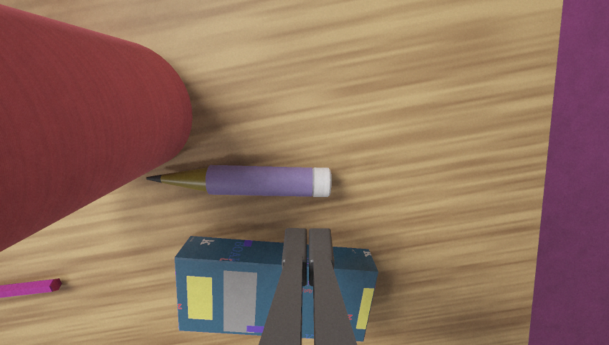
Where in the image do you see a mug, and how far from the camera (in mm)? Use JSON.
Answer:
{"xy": [78, 118], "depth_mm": 68}

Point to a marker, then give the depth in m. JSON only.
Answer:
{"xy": [253, 180], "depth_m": 0.134}

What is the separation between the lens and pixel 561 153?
86.4cm

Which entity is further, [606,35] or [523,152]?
[606,35]

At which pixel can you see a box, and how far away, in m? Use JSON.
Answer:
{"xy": [248, 282], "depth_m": 0.143}

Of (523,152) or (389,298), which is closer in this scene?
(523,152)

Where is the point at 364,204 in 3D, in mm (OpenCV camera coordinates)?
(36, 19, 156)

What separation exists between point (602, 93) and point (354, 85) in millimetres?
1135

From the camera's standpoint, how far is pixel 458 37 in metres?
0.130

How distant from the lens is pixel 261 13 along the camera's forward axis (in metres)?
0.125

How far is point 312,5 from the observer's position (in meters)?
0.125

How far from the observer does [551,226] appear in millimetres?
946

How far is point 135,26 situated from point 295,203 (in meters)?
0.120

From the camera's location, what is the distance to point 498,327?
7.32 inches

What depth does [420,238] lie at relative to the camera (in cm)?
16.3

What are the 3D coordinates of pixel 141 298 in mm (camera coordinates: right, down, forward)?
(-108, 83, 174)

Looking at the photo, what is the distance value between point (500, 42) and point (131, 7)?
18.0 cm

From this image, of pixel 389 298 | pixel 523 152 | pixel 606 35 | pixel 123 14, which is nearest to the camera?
pixel 123 14

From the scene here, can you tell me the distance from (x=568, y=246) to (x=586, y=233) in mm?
72

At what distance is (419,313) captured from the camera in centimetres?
18.1
